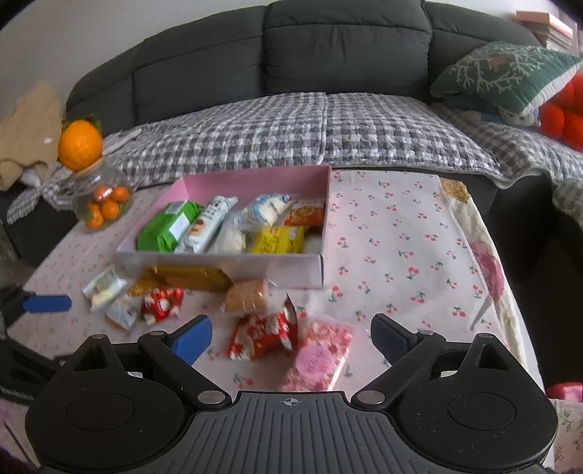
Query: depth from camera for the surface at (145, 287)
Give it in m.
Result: Approximately 0.286 m
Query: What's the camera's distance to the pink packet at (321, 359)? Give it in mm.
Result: Approximately 183 mm
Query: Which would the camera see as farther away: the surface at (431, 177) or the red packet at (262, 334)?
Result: The surface at (431, 177)
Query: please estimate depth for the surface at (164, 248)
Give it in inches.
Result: Approximately 12.1 in
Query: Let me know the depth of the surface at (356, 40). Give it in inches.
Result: Approximately 26.3 in
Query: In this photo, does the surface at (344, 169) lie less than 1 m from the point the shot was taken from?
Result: Yes
